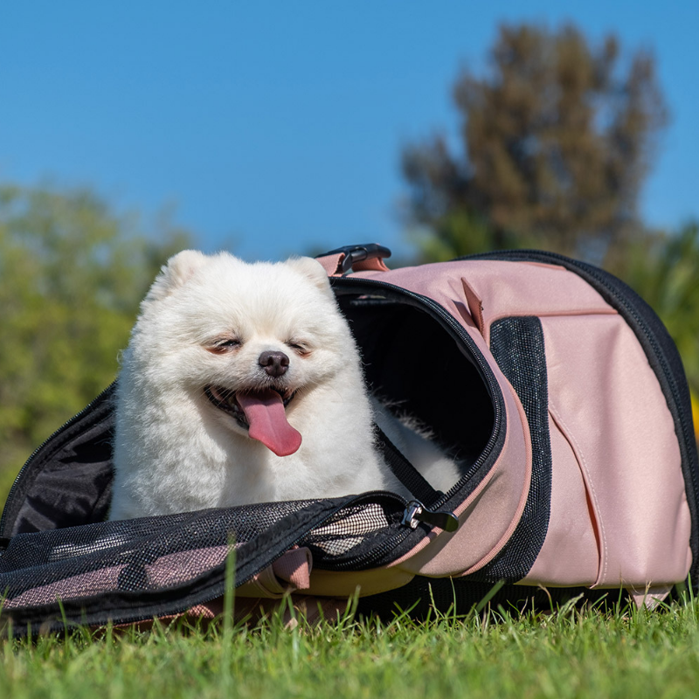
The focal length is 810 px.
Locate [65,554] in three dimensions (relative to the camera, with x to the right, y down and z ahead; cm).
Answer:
(-98, 71, 283)

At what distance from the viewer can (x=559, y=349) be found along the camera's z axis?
3592mm

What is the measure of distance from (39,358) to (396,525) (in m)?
12.2

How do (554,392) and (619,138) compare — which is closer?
(554,392)

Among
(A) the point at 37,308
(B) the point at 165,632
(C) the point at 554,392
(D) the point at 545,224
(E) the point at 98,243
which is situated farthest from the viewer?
(D) the point at 545,224

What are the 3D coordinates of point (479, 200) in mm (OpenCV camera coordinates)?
(4004, -4597, 25125)

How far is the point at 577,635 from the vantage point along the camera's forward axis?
8.39 feet

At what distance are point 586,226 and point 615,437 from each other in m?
22.1

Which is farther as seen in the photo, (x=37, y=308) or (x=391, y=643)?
(x=37, y=308)

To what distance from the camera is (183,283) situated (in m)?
3.36

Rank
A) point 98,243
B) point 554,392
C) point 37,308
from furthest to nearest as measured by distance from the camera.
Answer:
1. point 98,243
2. point 37,308
3. point 554,392

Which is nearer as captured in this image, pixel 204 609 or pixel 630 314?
pixel 204 609

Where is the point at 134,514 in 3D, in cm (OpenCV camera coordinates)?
(-87, 67, 329)

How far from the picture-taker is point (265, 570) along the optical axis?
8.55 feet

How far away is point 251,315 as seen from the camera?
317 centimetres

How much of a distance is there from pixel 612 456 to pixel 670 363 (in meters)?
0.63

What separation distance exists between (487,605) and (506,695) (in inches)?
56.4

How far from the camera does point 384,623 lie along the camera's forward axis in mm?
3107

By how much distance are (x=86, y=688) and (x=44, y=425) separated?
1227cm

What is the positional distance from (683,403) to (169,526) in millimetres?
2333

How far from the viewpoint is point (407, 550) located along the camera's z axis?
262cm

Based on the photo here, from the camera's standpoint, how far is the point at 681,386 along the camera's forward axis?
3.72 m

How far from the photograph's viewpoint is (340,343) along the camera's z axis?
11.0ft
